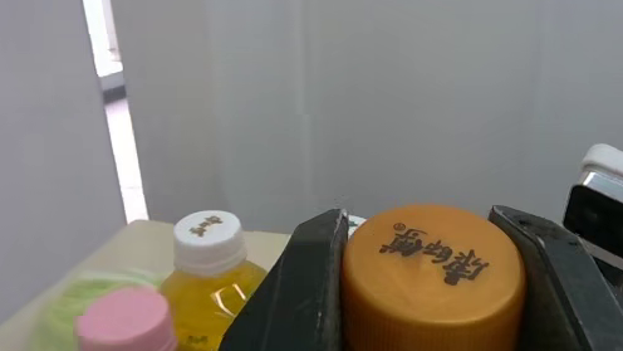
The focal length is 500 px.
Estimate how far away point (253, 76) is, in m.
0.874
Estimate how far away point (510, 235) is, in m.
0.086
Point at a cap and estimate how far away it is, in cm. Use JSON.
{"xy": [432, 282], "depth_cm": 7.3}
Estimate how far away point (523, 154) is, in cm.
85.6
